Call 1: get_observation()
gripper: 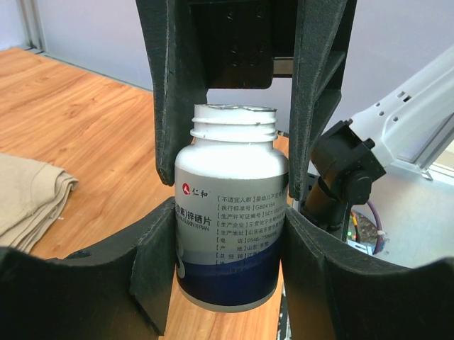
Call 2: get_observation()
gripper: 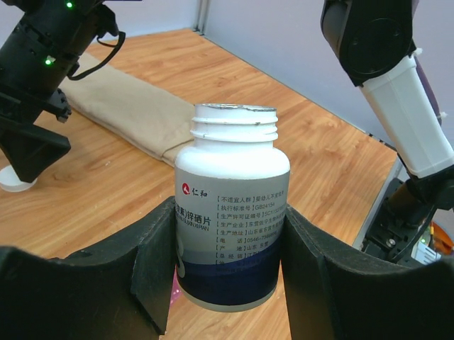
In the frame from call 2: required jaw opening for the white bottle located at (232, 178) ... 4.6cm
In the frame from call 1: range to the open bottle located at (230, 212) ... 10.3cm
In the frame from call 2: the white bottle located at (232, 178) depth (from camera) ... 10.0cm
